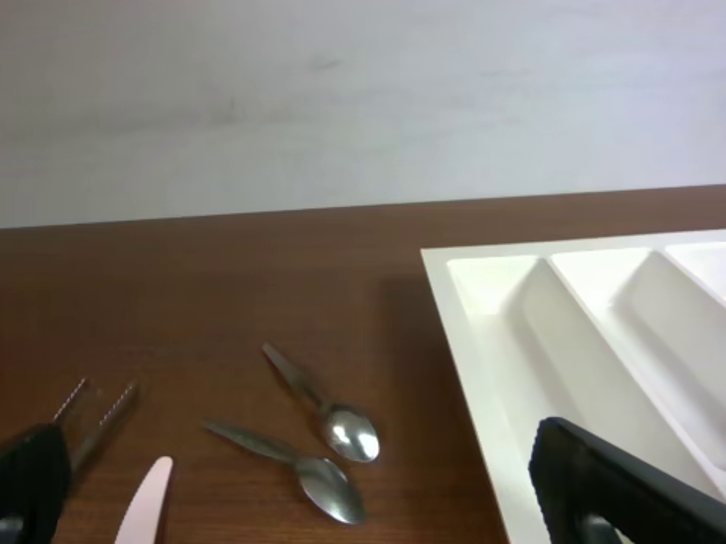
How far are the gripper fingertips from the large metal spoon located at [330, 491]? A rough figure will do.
About 19 centimetres.
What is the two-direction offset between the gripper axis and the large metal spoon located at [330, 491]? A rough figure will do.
1 centimetre to the right / 15 centimetres down.
